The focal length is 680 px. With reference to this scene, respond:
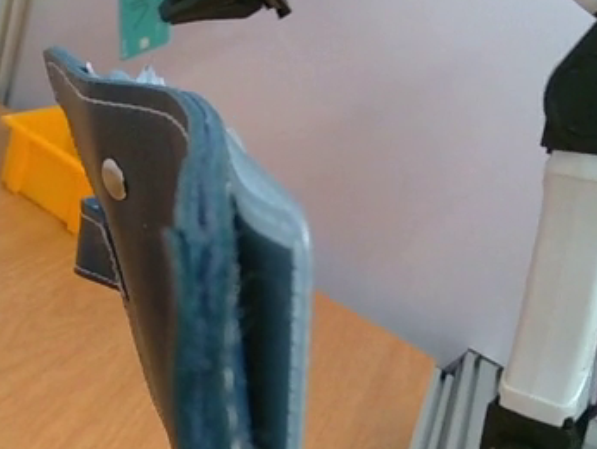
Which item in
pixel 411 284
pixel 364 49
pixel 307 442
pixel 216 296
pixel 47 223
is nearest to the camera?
pixel 216 296

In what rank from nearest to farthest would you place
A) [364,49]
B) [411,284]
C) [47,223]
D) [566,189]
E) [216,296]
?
[216,296]
[566,189]
[47,223]
[364,49]
[411,284]

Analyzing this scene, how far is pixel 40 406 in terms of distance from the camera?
0.50m

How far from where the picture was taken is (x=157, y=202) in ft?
0.30

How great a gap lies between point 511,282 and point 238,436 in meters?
0.79

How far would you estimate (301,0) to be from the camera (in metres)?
0.78

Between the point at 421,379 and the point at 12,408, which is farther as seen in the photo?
the point at 421,379

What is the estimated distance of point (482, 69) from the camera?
2.445 ft

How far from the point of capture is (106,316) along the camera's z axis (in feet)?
2.04

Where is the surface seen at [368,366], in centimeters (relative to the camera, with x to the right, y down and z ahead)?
(7.6, 15.6, 73.3)

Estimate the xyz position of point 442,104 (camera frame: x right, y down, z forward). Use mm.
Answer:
(157, -130, 768)

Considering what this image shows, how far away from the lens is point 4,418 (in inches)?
18.73

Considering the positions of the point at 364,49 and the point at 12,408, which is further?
the point at 364,49

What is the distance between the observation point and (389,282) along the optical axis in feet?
2.78

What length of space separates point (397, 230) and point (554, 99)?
1.285 feet

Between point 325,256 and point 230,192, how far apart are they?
31.25 inches

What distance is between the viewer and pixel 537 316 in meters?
0.48

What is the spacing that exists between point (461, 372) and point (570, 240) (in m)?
0.39

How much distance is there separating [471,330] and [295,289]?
80.9 centimetres

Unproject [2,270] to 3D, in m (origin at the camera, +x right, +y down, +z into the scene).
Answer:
(-0.277, 0.043, 0.614)

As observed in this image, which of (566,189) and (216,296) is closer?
(216,296)

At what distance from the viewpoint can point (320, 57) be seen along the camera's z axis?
2.599 feet
